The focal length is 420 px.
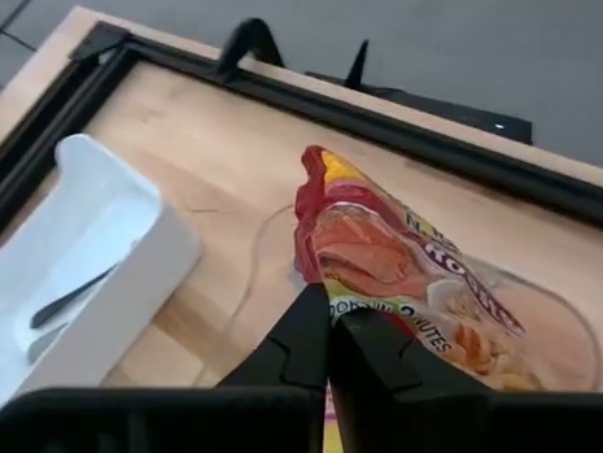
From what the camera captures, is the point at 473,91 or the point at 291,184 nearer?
the point at 291,184

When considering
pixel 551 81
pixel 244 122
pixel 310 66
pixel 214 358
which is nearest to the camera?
pixel 214 358

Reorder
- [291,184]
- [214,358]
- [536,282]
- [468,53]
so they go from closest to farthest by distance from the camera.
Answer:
[536,282] → [214,358] → [291,184] → [468,53]

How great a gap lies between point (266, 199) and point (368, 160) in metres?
0.095

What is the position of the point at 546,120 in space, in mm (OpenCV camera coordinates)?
(648, -281, 1132)

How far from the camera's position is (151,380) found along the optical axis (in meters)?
0.331

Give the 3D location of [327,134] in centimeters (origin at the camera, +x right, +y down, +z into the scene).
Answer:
(2.3, -8.3, 38.2)

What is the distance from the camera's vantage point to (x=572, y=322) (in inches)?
10.80

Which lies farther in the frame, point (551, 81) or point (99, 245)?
point (551, 81)

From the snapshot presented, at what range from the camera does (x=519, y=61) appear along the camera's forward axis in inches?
48.46

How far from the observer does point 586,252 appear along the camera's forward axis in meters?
0.289

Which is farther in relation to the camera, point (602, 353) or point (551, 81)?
point (551, 81)

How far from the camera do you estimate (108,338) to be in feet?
1.030

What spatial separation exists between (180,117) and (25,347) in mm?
265

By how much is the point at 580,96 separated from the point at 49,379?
1.327 m

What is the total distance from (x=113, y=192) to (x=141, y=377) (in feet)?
0.575

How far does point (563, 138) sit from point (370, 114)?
0.973 meters

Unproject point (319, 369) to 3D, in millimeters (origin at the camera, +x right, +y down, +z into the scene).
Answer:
(3, 22, 64)

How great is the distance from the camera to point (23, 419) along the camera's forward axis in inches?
1.29

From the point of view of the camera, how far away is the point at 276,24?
156.8 centimetres

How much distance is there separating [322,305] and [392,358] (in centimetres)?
2.5

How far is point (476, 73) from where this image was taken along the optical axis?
1253 mm

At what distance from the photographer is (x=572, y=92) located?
3.760ft
